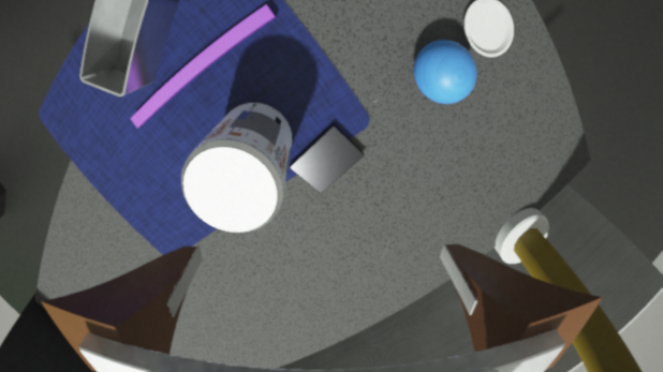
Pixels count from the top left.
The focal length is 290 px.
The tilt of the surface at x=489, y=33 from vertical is 90 deg.
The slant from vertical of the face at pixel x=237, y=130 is 0 deg.
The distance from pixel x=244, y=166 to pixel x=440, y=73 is 167 millimeters.
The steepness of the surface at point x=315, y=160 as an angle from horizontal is 0 deg.
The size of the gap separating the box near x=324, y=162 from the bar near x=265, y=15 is 115 millimeters.
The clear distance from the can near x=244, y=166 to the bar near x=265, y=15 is 49 millimeters.
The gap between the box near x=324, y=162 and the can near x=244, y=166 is 8 millimeters.
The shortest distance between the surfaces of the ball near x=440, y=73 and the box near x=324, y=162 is 84 millimeters.
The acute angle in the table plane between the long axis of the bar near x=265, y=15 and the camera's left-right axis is 31 deg.
